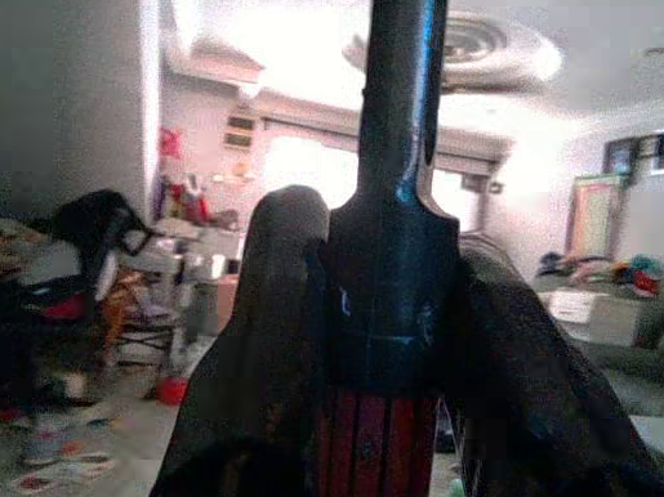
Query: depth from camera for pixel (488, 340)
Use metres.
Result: 0.068m
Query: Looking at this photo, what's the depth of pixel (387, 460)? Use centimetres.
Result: 8.4cm
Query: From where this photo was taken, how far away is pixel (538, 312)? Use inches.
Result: 2.8in
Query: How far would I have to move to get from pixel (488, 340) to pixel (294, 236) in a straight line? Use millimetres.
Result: 31mm
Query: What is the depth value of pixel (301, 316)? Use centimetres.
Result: 6.7cm
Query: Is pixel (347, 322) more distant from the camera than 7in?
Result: no
